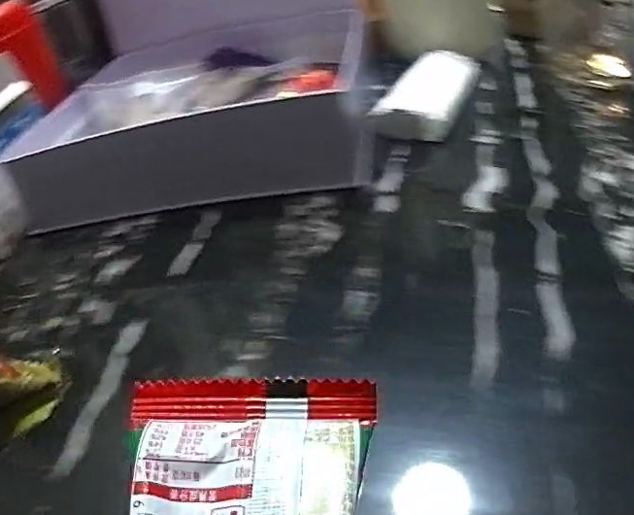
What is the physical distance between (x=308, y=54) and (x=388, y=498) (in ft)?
1.365

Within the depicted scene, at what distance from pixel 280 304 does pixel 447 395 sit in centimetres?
8.8

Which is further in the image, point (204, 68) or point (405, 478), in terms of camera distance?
point (204, 68)

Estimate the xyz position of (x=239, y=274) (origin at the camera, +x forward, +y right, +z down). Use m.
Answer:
(0.284, -0.037, 0.008)

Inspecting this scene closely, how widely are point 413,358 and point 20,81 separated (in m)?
0.358

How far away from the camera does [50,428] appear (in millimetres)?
221

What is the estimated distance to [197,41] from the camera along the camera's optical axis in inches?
19.99

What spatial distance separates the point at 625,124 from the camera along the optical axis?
0.365m

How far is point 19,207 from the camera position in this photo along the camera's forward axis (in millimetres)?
374

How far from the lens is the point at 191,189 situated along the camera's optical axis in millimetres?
346

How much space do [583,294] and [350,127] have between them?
147mm

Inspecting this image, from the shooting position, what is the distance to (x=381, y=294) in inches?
9.97

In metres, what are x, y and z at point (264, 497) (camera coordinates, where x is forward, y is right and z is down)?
(0.114, -0.010, 0.048)

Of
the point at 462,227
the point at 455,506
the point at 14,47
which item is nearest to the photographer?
the point at 455,506

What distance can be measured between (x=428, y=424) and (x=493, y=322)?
5.7 centimetres

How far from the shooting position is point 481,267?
25.8cm

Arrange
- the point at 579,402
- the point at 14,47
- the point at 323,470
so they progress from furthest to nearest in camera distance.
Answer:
the point at 14,47, the point at 579,402, the point at 323,470

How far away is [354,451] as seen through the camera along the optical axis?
0.122 metres

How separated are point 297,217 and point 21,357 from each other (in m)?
0.158

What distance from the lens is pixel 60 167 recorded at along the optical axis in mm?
345

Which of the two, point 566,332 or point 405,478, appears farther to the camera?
point 566,332

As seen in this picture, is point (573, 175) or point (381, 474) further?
point (573, 175)

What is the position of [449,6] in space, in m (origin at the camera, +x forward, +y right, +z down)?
(0.446, 0.109, -0.206)
